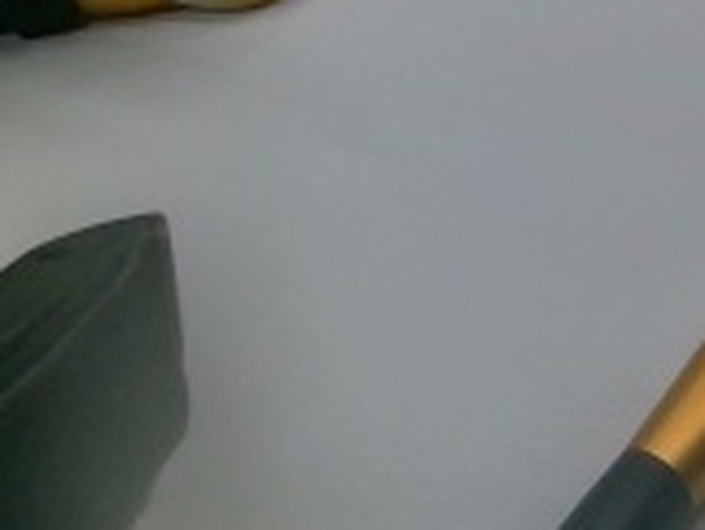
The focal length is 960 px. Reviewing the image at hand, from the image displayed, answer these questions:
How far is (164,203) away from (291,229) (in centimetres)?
4.3

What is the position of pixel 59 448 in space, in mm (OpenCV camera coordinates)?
(-21, 13, 76)

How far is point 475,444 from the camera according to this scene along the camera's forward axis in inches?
7.95

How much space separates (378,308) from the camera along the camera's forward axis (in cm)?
24.0

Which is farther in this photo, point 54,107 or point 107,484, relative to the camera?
point 54,107

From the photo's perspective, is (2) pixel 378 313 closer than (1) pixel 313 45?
Yes

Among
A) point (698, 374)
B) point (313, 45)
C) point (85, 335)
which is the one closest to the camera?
point (85, 335)

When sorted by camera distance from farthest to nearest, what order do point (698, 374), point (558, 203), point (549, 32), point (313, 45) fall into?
point (313, 45)
point (549, 32)
point (558, 203)
point (698, 374)

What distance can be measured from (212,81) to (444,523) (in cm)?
20.4

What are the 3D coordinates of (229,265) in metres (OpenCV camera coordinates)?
(-0.030, -0.001, 0.264)

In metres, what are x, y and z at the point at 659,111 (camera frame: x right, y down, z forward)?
(0.095, -0.048, 0.283)

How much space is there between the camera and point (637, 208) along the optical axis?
25.0cm

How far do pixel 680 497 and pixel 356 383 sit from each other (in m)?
0.08

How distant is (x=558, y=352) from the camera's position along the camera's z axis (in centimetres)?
21.6

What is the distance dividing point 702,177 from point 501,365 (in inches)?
3.44

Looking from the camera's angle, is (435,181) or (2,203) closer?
(435,181)

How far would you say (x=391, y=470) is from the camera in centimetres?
20.2

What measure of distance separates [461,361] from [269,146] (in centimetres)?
11.5

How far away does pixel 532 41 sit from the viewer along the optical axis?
13.05 inches

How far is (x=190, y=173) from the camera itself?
30.1cm

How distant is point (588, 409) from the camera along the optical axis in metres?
0.20

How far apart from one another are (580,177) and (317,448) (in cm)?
10.9

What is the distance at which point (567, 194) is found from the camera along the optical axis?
26.0cm
